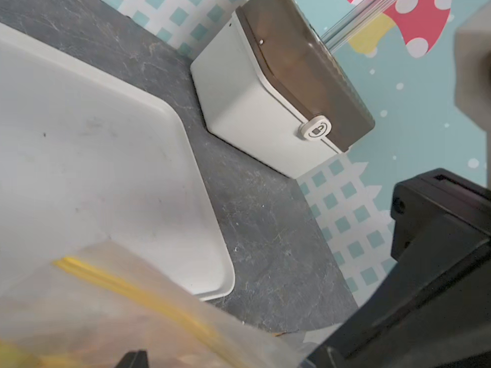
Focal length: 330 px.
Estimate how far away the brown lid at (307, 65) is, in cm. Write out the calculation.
Real size ≈ 9.3 cm
Edges: (275, 88), (328, 51)
Size in the image = √((328 − 275)² + (88 − 51)²) = 65 px
Depth = focal length × real size / size in the image = 330 × 9.3 / 65 = 47.2 cm
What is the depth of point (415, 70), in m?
0.74
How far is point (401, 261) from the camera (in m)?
0.12
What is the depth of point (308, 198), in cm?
84.3
